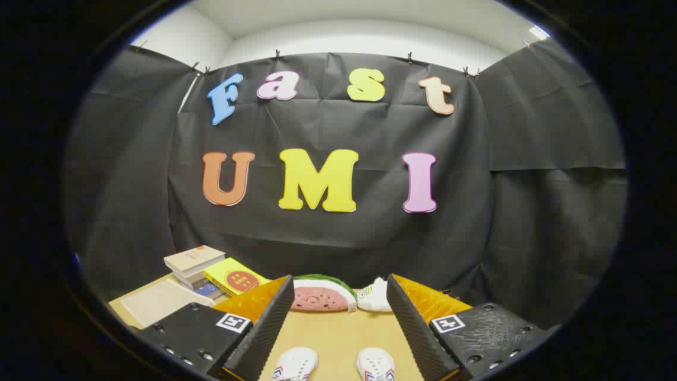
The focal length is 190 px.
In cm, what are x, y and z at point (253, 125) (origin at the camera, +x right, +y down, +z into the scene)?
(-47.1, -40.6, 92.1)

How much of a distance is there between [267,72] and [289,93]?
30.1cm

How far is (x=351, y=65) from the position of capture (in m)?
0.89

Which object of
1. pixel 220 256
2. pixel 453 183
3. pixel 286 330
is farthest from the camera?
pixel 453 183

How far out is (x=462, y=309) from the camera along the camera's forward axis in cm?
7.1

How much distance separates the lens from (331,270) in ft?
2.77

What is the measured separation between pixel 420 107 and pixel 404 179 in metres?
0.47

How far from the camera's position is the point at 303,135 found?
2.923ft

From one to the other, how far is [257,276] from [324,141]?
749 mm

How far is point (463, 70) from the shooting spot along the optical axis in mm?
828

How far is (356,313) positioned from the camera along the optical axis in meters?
0.54

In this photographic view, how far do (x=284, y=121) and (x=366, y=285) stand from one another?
1.04m

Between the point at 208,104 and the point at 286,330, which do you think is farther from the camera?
the point at 208,104

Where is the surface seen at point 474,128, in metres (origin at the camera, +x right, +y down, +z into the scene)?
(0.746, -0.398, 0.805)

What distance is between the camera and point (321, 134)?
0.89m

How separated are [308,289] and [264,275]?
45.9cm

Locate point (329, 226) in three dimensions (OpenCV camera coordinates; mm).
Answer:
(-40, 190, 863)

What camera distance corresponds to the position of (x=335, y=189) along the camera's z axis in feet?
2.87

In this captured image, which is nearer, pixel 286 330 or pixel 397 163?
pixel 286 330

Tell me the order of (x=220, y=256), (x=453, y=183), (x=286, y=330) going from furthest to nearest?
(x=453, y=183)
(x=220, y=256)
(x=286, y=330)

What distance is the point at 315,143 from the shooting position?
0.89 metres

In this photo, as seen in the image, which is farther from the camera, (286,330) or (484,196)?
(484,196)

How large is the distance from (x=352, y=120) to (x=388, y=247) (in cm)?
72.0
